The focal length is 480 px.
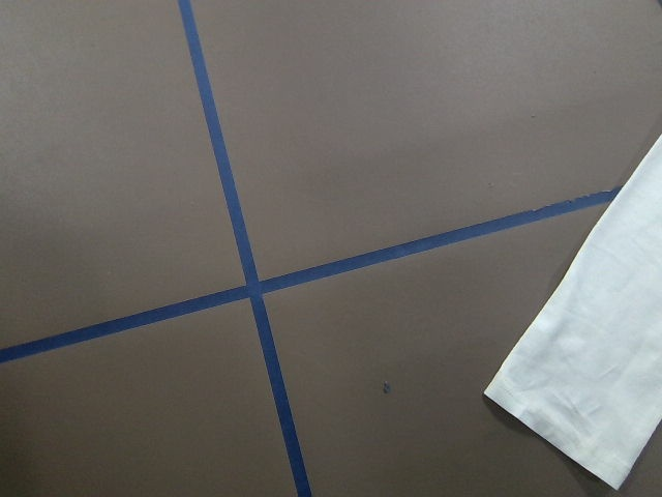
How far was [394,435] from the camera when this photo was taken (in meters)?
0.362

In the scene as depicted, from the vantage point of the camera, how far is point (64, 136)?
0.388m

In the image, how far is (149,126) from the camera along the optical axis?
0.391 m

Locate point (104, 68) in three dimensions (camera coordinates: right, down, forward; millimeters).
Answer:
(-187, -151, 396)

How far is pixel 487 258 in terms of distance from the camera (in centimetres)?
38.3

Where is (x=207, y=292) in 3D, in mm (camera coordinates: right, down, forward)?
(-96, 32, 373)

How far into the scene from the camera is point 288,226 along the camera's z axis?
1.255 ft

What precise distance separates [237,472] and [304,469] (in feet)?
0.163

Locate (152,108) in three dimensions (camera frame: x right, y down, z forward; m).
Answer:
(-0.146, -0.117, 0.393)

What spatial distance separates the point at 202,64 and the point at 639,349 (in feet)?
1.373

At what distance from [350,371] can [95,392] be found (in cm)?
19.2

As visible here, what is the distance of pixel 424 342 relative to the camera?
372 mm

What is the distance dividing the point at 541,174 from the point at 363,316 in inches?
7.34

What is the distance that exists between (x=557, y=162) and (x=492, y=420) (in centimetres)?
21.4

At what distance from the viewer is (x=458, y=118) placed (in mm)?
398

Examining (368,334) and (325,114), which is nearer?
(368,334)

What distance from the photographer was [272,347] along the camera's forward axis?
1.211 ft

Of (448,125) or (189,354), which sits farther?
(448,125)

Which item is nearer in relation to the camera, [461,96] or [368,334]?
[368,334]

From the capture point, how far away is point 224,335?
369mm

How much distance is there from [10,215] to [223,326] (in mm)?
190
